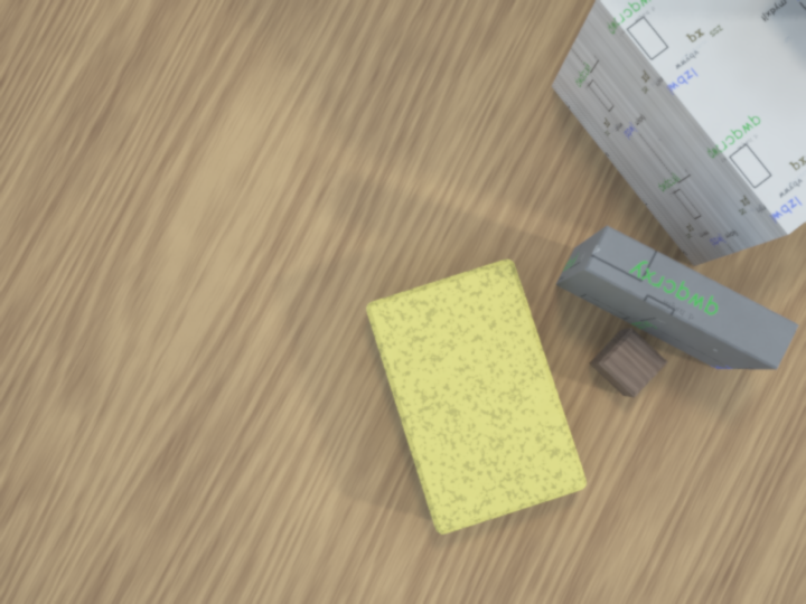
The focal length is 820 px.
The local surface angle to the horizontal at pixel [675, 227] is 90°.
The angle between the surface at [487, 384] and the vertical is 90°.
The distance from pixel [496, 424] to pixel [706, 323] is 8.7 cm.
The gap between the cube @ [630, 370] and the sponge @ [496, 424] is 2.0 cm.
